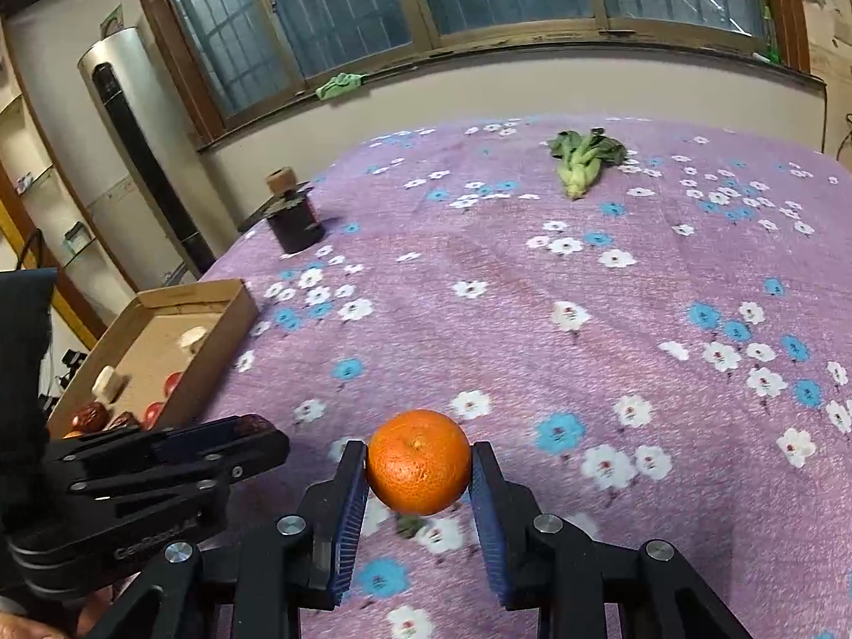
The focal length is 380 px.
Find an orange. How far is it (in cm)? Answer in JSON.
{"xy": [417, 468], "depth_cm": 10.5}
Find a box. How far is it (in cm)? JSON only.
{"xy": [137, 344], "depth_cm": 36.7}
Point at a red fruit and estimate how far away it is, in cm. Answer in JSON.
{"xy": [154, 409], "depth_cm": 24.1}
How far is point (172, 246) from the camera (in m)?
1.838
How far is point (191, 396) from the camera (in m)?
0.261
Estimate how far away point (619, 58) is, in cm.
77.2
